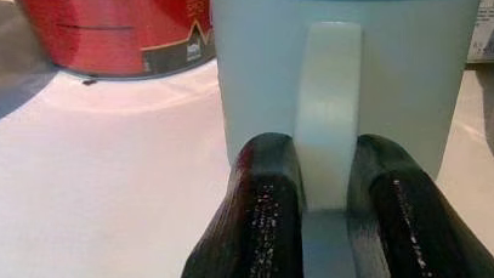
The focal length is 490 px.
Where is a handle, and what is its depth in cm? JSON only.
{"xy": [329, 83], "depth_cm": 9.8}
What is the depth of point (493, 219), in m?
0.154
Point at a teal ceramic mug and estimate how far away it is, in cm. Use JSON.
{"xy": [344, 4], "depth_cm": 10.8}
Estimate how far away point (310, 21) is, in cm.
11.1
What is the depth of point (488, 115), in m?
0.194
